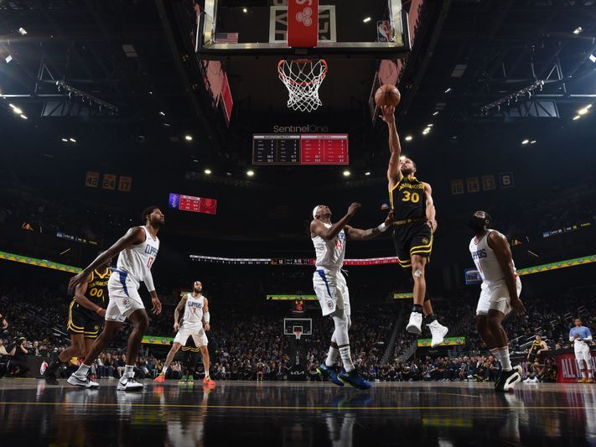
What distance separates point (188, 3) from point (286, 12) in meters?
5.15

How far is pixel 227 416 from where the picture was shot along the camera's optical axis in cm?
269

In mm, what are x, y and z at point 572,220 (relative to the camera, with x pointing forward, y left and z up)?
(23817, -15009, 137)

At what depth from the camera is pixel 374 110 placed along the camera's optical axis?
55.6 feet

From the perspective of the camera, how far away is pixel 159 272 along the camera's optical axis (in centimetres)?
2943

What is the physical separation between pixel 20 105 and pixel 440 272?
2675 cm

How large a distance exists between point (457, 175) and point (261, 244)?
14046 millimetres

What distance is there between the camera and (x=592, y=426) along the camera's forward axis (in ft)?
7.34

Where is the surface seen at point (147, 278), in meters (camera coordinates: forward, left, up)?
(5.61, 1.99, -0.72)

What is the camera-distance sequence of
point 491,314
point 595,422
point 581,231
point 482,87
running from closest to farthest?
point 595,422
point 491,314
point 482,87
point 581,231

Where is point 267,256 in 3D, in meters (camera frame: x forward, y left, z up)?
(31.13, 2.20, -2.38)

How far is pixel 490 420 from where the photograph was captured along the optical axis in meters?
2.50

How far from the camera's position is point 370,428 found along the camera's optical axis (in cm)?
217

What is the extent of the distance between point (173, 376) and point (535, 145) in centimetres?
2246

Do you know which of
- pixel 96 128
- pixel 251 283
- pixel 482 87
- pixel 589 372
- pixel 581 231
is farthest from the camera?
pixel 251 283

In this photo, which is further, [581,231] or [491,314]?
[581,231]

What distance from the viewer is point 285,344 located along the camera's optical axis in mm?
26692

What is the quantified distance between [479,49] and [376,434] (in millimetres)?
13977

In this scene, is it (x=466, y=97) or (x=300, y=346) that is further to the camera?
(x=300, y=346)

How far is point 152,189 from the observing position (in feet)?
89.0

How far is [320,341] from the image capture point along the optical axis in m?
26.8

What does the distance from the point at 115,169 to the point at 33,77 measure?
11.0 meters

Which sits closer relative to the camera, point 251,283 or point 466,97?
point 466,97
